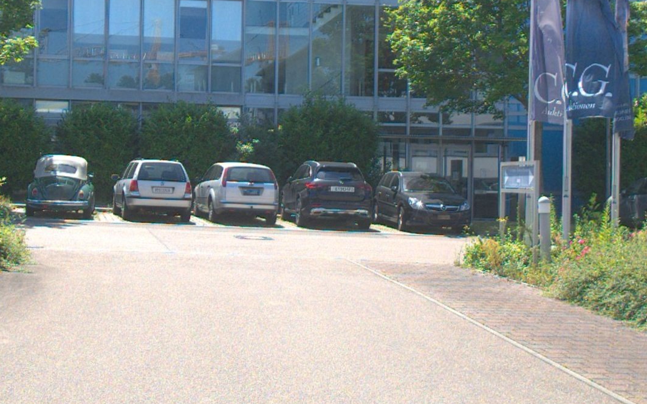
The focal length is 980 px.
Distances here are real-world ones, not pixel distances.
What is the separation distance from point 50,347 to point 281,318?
8.61 feet

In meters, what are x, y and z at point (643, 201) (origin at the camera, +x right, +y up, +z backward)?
(8.72, 0.03, -27.68)

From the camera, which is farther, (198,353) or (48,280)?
(48,280)

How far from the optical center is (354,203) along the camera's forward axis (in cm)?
2485

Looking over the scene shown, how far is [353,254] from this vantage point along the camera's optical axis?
18383 millimetres

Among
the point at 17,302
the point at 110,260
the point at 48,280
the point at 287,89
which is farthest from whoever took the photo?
the point at 287,89

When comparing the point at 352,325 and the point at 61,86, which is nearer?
the point at 352,325

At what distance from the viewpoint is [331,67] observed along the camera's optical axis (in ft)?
120

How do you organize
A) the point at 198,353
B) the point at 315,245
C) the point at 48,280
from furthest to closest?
the point at 315,245 → the point at 48,280 → the point at 198,353

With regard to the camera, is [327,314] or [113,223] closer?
[327,314]

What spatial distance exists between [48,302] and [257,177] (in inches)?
580

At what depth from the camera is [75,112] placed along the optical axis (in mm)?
30181

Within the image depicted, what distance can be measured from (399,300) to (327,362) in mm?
3829

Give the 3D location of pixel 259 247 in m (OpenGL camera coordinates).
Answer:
(-1.21, -0.82, -18.56)

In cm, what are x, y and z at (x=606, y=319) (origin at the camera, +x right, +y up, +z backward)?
(292, -116, -1053)

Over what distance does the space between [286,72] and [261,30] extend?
2.50 meters

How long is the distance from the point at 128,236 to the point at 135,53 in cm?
1533

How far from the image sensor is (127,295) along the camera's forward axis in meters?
11.0

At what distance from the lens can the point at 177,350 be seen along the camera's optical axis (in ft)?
26.3

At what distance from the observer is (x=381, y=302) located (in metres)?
11.3

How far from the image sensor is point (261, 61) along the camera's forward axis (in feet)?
125

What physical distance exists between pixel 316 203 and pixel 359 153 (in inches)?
271

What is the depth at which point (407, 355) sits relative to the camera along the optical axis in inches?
321
